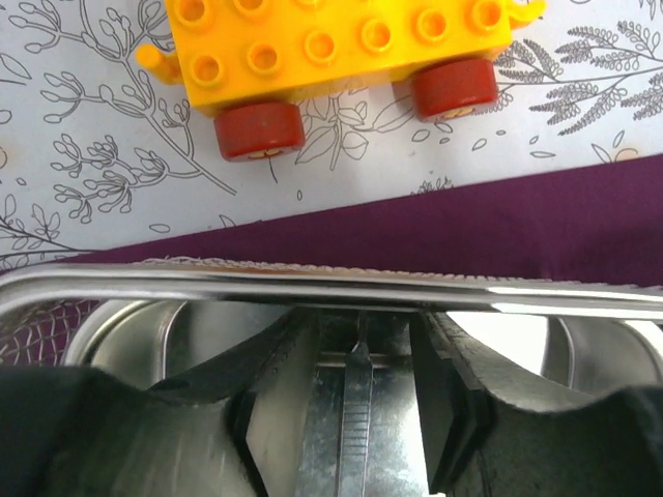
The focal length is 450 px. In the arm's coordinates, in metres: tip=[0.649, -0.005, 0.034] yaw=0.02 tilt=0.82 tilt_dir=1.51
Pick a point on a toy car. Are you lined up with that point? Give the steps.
Toy car: pixel (269, 54)
Going straight down, the gripper lands at: (363, 306)
Error right in the image ≈ -0.028 m
Error up in the image ≈ 0.075 m
Image right, in the arm's axes = (cos(yaw), sin(yaw)) = (cos(0.02), sin(0.02)) = (1.000, 0.020)
Image up, in the arm's axes = (-sin(yaw), cos(yaw)) = (-0.020, 1.000)
Move = error right × image right + error up × image up = -0.028 × (1.000, 0.020) + 0.075 × (-0.020, 1.000) = (-0.030, 0.074) m
New position = tip + move = (0.649, -0.005) + (-0.030, 0.074) = (0.619, 0.069) m
Length of the move = √((-0.030)² + 0.074²) = 0.080 m
Lined up (within 0.02 m)? 0.080 ≥ 0.02, so no
